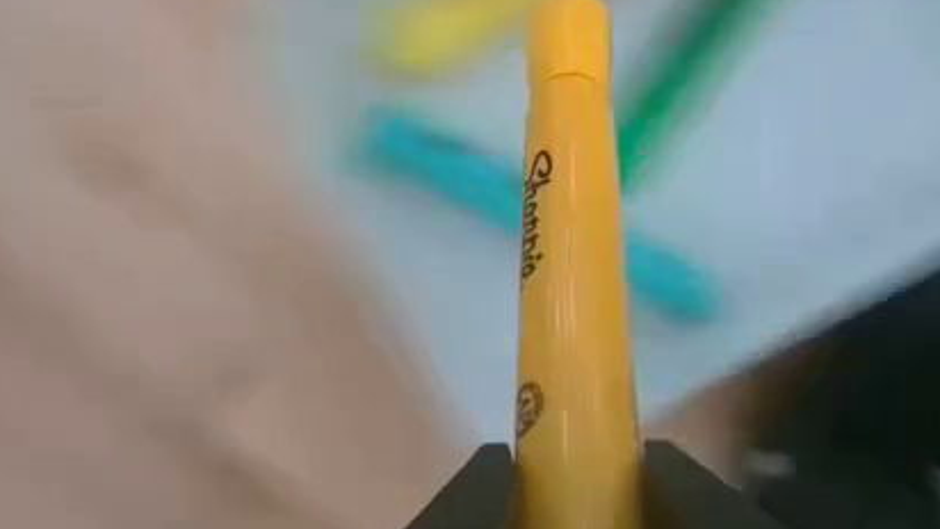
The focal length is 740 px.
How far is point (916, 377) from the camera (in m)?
0.221
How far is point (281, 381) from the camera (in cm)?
25.0
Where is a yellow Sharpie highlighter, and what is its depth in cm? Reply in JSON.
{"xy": [571, 279], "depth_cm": 11.7}
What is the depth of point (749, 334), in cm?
25.9
